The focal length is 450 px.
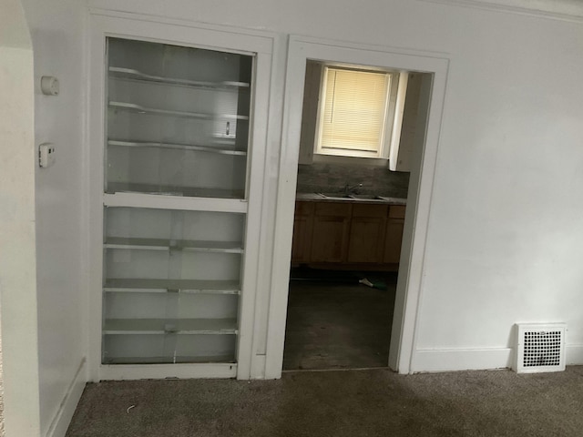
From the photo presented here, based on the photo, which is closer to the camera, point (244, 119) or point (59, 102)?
point (59, 102)

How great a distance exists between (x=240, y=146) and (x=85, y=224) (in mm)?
987

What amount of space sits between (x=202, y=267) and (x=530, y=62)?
2405mm

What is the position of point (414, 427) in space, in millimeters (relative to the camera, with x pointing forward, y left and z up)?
(2420, -662, -1129)

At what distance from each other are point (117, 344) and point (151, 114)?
142 cm

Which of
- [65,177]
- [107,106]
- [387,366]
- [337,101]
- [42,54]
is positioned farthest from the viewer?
[337,101]

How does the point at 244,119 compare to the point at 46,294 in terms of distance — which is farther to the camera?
the point at 244,119

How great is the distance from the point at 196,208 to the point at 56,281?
2.74ft

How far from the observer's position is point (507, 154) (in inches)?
113

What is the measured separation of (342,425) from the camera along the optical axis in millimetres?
2393

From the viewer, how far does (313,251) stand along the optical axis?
16.3 feet

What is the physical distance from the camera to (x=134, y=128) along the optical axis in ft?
8.53

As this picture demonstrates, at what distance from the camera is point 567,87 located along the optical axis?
2.85m

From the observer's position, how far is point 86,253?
97.3 inches

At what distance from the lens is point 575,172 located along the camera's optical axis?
2979mm

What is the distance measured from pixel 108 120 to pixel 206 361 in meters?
1.56

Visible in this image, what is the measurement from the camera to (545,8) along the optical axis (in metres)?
2.69

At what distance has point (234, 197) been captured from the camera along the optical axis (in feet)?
8.84

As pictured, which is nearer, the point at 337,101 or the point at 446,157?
the point at 446,157

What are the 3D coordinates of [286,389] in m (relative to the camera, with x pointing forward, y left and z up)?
(2.71, 0.03, -1.03)

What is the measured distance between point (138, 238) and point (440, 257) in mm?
1898

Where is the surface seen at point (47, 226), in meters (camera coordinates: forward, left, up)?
(1.83, 1.00, -0.03)

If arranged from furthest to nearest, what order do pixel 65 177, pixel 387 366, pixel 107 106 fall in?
1. pixel 387 366
2. pixel 107 106
3. pixel 65 177
